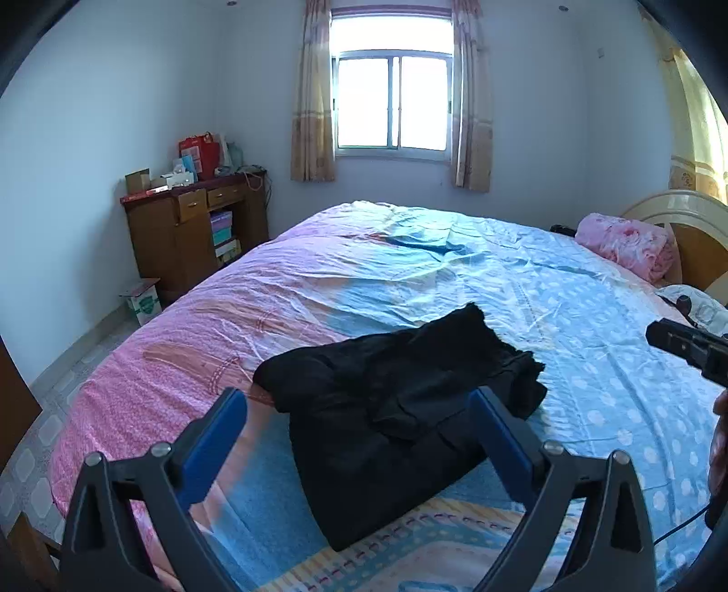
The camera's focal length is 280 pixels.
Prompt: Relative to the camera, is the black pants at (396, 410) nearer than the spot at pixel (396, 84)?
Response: Yes.

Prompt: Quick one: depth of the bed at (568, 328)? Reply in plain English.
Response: I'd say 0.42 metres.

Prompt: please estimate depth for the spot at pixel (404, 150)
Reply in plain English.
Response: Approximately 1.93 metres.

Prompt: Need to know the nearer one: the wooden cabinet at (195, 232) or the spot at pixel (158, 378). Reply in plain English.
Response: The spot at pixel (158, 378) is closest.

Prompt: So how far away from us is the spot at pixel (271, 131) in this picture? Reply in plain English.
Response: Its depth is about 1.99 metres.

